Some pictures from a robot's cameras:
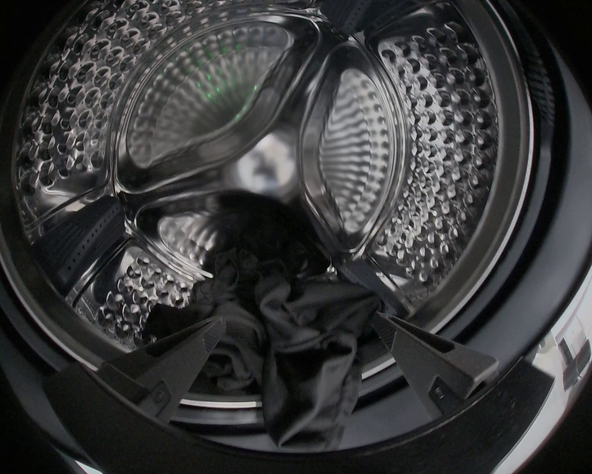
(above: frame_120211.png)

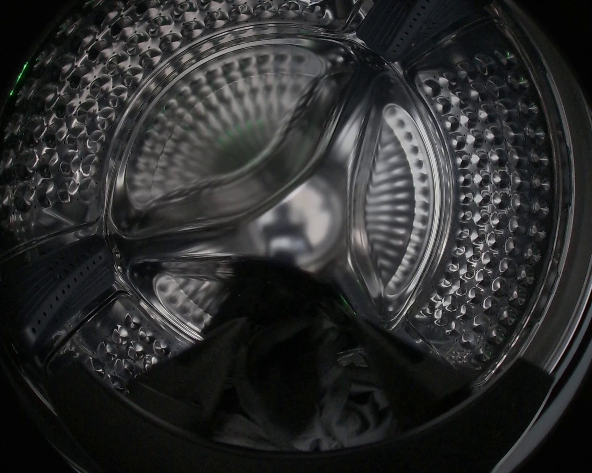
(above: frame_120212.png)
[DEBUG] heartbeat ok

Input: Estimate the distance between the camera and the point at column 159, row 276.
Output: about 170 mm
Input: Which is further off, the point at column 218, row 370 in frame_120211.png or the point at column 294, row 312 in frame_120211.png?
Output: the point at column 294, row 312 in frame_120211.png
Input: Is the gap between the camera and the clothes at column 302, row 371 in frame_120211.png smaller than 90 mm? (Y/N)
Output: N
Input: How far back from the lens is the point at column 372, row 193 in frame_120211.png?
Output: about 277 mm
